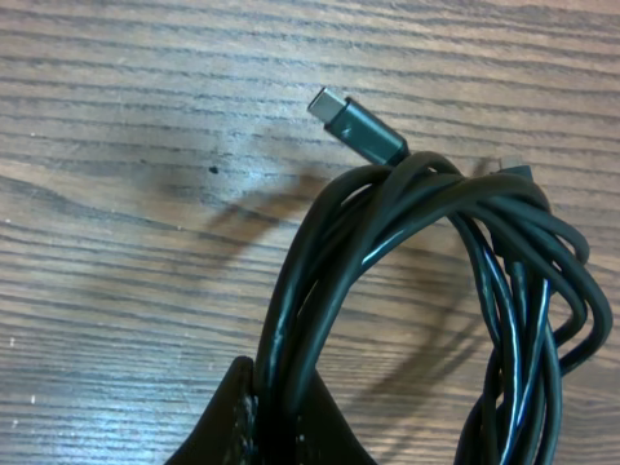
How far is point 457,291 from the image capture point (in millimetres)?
191

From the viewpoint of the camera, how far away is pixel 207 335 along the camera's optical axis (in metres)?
0.162

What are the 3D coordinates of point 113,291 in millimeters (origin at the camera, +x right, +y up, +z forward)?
(-73, -22, 151)

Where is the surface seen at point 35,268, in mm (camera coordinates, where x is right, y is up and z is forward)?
(-98, -13, 143)

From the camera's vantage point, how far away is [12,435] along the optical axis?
0.146 metres

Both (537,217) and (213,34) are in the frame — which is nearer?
(537,217)

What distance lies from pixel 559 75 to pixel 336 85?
106mm

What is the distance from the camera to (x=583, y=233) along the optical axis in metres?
0.207

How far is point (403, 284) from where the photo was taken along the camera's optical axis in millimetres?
183

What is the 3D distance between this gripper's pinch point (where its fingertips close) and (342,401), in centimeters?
9.7

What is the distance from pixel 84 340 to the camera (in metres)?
0.150

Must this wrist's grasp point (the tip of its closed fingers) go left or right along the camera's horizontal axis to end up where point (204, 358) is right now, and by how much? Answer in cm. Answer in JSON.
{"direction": "left", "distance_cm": 3.4}

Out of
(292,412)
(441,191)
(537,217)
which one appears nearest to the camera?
(292,412)

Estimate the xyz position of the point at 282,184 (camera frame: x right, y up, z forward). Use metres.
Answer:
(-0.011, 0.019, 0.165)

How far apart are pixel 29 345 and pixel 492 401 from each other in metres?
0.164

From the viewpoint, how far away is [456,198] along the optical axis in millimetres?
96

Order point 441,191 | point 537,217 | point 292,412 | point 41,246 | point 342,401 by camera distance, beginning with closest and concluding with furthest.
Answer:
point 292,412
point 441,191
point 537,217
point 41,246
point 342,401

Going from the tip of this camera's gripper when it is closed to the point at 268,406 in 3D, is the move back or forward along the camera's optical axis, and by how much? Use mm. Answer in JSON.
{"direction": "back", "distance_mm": 17}

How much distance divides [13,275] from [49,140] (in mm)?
50

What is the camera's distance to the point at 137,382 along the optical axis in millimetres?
156

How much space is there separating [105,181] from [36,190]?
2.3cm

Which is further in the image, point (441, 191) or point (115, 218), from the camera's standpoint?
point (115, 218)

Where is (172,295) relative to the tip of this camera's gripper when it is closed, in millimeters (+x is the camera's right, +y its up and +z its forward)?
(-45, 10, 62)

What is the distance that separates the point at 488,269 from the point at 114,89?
143mm

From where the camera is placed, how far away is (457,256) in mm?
189

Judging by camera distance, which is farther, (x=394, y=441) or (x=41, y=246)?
(x=394, y=441)
